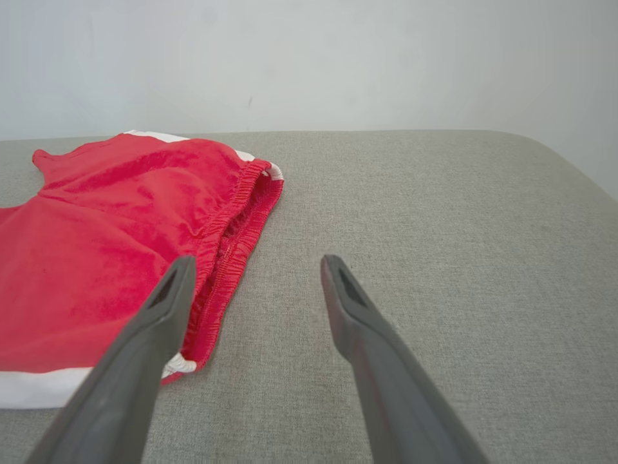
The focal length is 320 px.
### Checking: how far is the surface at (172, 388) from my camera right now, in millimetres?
approx. 168mm

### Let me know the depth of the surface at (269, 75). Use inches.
approx. 20.7in

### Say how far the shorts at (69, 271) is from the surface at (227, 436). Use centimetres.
approx. 16.1cm

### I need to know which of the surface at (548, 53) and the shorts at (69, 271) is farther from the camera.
the surface at (548, 53)

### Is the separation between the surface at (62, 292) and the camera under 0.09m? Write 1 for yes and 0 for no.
0

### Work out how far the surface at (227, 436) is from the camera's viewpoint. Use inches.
approx. 6.2in

